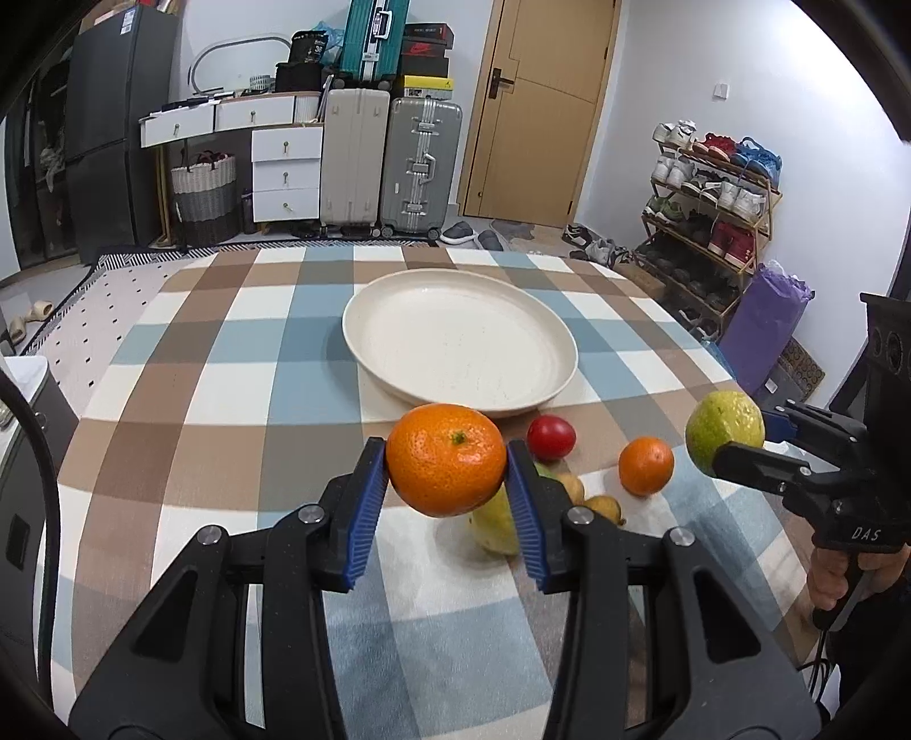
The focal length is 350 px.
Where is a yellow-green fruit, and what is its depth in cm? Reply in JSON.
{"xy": [726, 417], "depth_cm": 13.0}
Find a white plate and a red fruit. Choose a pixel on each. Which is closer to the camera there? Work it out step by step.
White plate: pixel (438, 335), depth ~ 31.0 cm
Red fruit: pixel (552, 435), depth ~ 20.9 cm
Depths: 20.9 < 31.0
Answer: red fruit
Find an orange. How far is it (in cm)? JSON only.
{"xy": [444, 451], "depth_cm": 10.4}
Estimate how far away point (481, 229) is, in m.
2.036
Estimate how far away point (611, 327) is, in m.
0.387
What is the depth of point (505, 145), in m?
1.954
